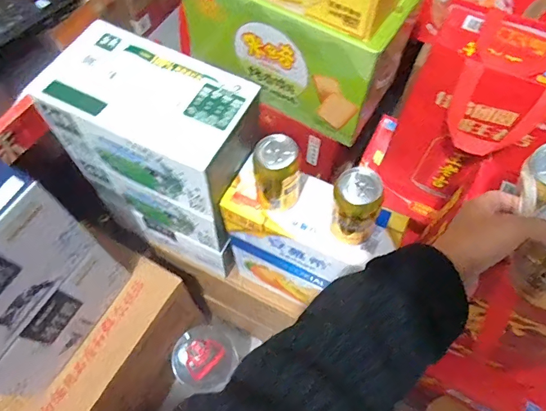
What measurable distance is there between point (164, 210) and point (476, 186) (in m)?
0.496

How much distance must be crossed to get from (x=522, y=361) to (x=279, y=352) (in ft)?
2.317

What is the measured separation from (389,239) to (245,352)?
0.848 meters

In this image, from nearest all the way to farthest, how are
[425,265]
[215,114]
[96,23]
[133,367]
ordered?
1. [425,265]
2. [215,114]
3. [96,23]
4. [133,367]

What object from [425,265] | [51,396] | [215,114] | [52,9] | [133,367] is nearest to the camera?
[425,265]

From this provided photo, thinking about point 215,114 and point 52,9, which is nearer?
point 215,114

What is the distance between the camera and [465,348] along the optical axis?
821 mm

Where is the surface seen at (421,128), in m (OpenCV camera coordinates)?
(0.304, -0.158, 0.838)

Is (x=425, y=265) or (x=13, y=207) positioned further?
(x=13, y=207)

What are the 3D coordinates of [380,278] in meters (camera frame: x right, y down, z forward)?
(0.079, 0.053, 0.301)

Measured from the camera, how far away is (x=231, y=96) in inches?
22.70

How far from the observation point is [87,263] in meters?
0.726

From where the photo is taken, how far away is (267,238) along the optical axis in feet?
2.158

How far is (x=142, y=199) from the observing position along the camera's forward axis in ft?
2.392

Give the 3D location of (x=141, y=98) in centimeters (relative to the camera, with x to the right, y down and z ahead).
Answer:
(-18.2, -14.7, 56.8)

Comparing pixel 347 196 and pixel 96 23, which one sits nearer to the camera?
pixel 347 196

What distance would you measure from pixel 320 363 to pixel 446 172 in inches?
29.62

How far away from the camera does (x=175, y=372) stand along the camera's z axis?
106.2 cm

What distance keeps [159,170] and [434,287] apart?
16.23 inches

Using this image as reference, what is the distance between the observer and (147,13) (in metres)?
1.959

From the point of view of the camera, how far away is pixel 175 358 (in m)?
1.061

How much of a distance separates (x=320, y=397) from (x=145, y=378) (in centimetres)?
89.8

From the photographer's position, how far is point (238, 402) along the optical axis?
0.738ft
